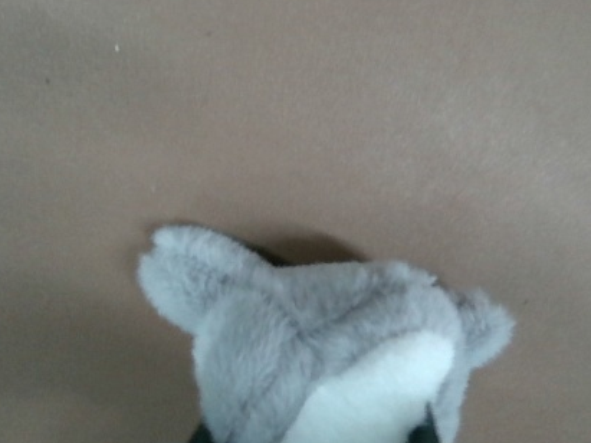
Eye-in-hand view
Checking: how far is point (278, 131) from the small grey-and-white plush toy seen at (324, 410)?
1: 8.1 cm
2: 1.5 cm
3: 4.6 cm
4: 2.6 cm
1: 8.1 cm

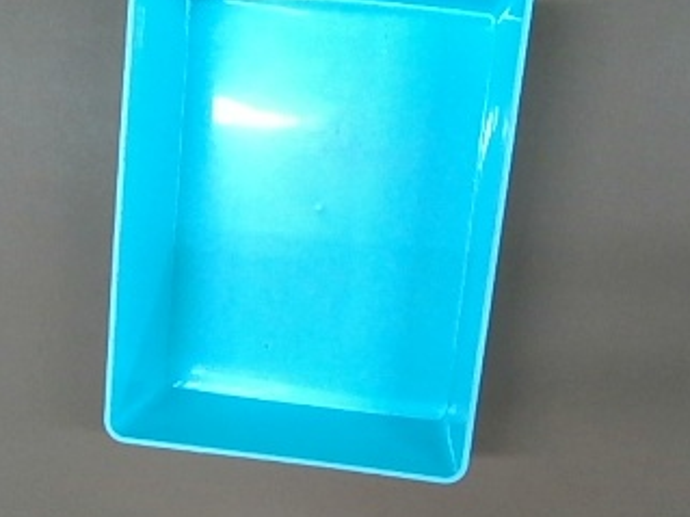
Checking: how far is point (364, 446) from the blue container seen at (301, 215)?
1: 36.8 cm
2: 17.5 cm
2: 17.5 cm

